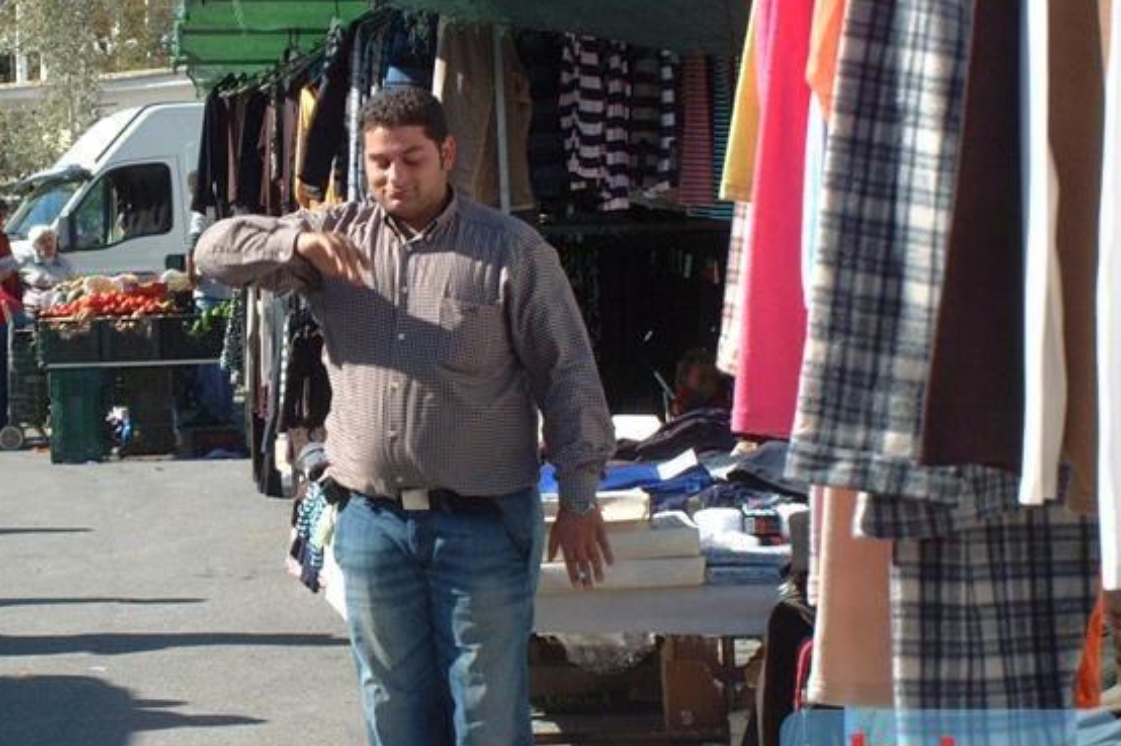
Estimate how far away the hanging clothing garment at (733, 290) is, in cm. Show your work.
Edges: (744, 204), (725, 374)
Real size ≈ 30.5 cm
Apparent size = √((744 - 725)² + (374 - 204)²) = 171 px
Focal length ≈ 2270 px
Distance = focal length × real size / apparent size = 2270 × 30.5 / 171 = 404.9 cm
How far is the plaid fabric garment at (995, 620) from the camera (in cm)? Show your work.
Edges: (891, 596), (1097, 596)
Real size ≈ 29.8 cm
Apparent size = 1097 - 891 = 206 px
Distance = focal length × real size / apparent size = 2270 × 29.8 / 206 = 328.4 cm
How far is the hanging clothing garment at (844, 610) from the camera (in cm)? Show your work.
Edges: (850, 490), (848, 707)
Real size ≈ 33.5 cm
Apparent size = √((850 - 848)² + (707 - 490)²) = 217 px
Distance = focal length × real size / apparent size = 2270 × 33.5 / 217 = 350.4 cm
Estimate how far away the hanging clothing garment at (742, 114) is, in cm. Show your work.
Edges: (757, 5), (733, 203)
Real size ≈ 36.4 cm
Apparent size = √((757 - 733)² + (203 - 5)²) = 199 px
Distance = focal length × real size / apparent size = 2270 × 36.4 / 199 = 415.2 cm
